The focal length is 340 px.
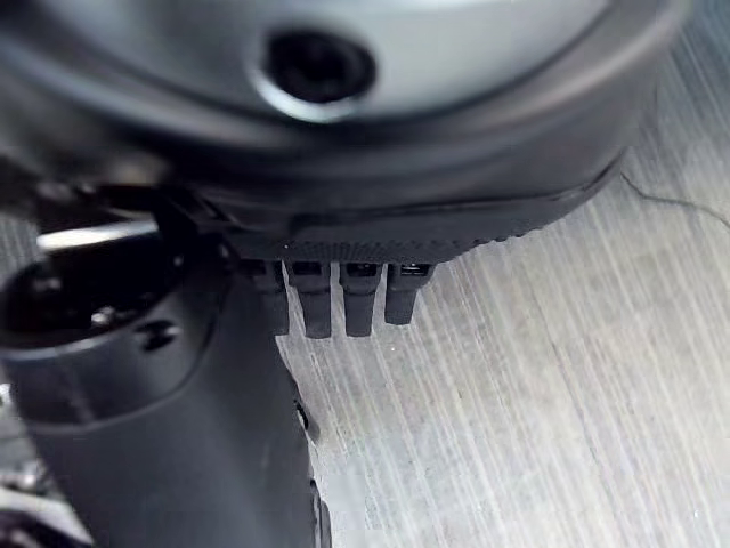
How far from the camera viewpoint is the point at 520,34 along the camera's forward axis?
4.6cm

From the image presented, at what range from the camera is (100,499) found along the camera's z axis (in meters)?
0.044

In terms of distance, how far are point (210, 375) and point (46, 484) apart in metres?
0.104

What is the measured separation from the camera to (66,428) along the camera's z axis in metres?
0.039

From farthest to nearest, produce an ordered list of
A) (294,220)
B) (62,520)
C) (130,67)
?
(62,520) → (294,220) → (130,67)

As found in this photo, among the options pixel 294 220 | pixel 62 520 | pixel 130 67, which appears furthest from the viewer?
pixel 62 520

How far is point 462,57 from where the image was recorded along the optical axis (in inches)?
1.74

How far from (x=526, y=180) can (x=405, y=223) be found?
0.068ft

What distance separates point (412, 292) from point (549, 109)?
0.372 feet

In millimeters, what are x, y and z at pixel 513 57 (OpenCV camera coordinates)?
(21, -33, 49)

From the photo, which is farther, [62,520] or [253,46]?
[62,520]

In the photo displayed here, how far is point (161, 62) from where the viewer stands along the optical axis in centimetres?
3.7

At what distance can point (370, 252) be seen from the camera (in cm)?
7.3

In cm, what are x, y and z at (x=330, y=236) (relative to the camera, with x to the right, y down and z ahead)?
(-0.6, -0.9, 6.2)

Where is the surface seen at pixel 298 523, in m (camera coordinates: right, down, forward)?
(-0.013, 0.047, 0.069)

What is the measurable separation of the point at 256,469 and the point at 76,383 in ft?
0.096

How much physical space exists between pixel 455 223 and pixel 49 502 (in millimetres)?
141

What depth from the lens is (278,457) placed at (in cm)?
6.1

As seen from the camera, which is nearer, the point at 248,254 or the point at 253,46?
the point at 253,46

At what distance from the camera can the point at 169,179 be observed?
0.152ft

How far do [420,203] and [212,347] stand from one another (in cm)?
3.9

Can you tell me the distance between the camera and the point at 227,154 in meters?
0.043
